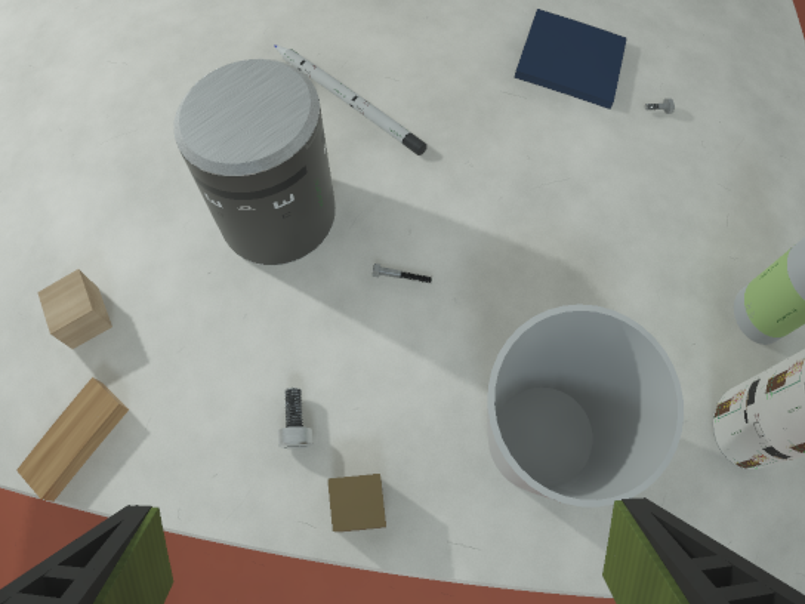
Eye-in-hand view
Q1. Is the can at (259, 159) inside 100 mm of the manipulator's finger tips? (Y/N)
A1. N.

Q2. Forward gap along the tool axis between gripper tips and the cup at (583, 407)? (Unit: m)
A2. The cup at (583, 407) is 0.241 m ahead.

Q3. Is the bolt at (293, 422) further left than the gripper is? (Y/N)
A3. Y.

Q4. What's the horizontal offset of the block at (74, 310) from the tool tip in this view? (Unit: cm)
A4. 18.2 cm to the left.

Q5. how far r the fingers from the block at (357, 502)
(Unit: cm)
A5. Estimated at 22.1 cm.

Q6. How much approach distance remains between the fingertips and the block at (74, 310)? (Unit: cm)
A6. Looks like 25.3 cm.

